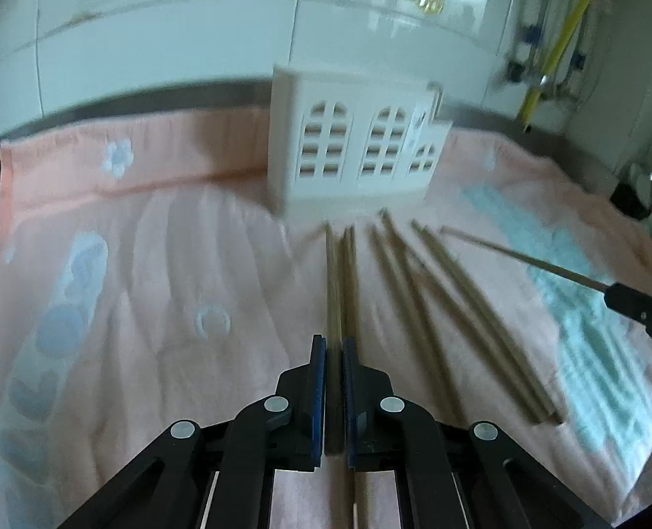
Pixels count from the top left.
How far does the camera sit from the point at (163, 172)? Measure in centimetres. 30.1 cm.
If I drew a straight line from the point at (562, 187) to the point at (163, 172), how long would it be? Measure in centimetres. 68.3 cm.
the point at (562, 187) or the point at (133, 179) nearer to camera The point at (133, 179).
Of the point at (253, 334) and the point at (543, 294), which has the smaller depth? The point at (253, 334).
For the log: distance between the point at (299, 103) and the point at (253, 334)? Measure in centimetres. 17.6 cm.
